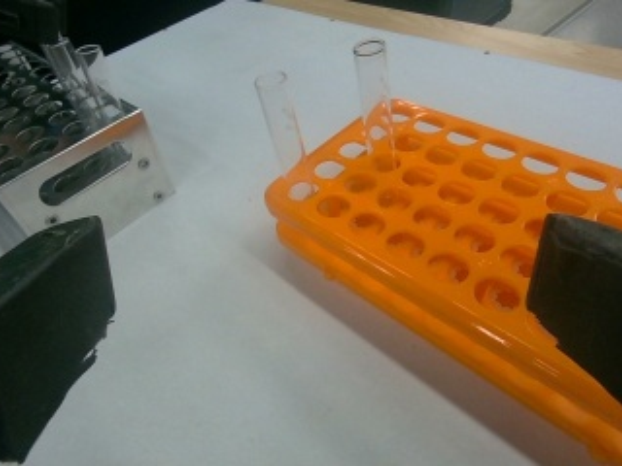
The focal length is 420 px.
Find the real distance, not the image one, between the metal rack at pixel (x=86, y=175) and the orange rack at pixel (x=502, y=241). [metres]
0.248
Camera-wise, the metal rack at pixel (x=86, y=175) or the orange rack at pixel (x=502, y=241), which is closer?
orange rack
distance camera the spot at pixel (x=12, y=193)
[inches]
9.2
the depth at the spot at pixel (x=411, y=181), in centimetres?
23.9
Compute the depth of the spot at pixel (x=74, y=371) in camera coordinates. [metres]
0.071
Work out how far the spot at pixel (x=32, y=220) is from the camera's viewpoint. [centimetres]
24.8
